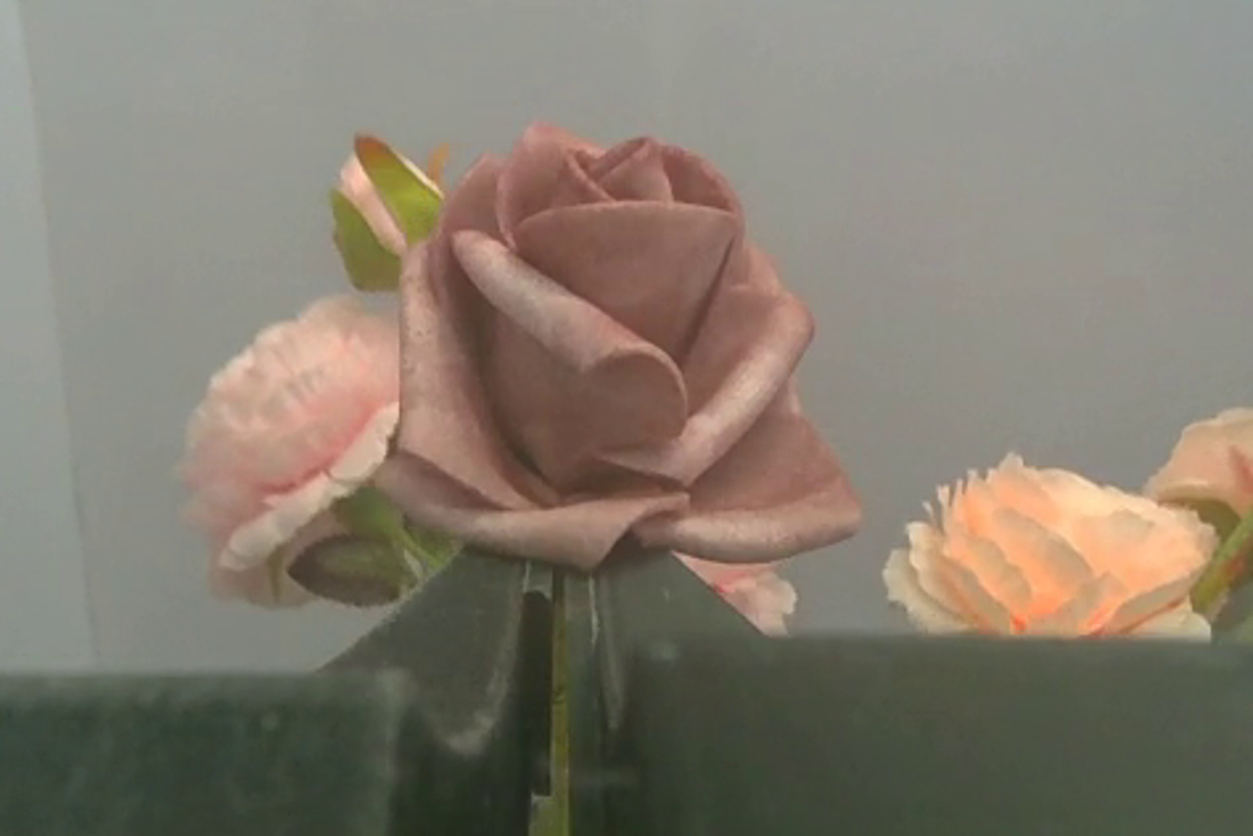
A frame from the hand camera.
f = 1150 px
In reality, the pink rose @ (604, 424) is 3.9 cm wide.
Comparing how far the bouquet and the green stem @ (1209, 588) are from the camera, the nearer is the bouquet.
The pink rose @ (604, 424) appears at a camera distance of 11.0 cm.
